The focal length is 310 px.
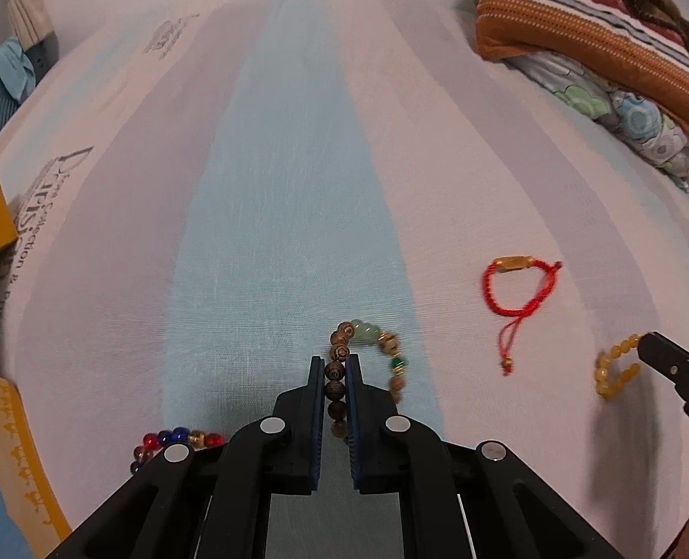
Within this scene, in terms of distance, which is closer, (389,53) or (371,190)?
(371,190)

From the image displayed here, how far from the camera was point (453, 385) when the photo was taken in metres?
0.155

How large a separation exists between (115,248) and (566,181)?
0.462m

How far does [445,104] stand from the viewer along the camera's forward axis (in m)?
0.341

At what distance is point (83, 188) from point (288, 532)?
343 millimetres

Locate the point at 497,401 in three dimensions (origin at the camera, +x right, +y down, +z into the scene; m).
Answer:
(0.089, 0.069, 0.152)

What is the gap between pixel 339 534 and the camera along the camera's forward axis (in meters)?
0.112

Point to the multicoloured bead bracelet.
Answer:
(175, 440)

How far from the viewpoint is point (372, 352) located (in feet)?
0.532

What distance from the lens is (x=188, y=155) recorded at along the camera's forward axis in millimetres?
244

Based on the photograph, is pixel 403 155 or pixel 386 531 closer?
pixel 386 531

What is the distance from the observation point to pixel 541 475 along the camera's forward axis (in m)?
0.130

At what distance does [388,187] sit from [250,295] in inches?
5.30

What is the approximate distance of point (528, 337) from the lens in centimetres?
17.4

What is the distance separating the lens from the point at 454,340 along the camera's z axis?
0.554 feet

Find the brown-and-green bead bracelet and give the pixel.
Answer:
(367, 360)

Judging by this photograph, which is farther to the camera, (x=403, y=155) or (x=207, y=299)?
(x=403, y=155)

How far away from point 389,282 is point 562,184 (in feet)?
0.885

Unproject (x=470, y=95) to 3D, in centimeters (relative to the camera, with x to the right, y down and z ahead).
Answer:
(19.0, -27.6, 37.4)
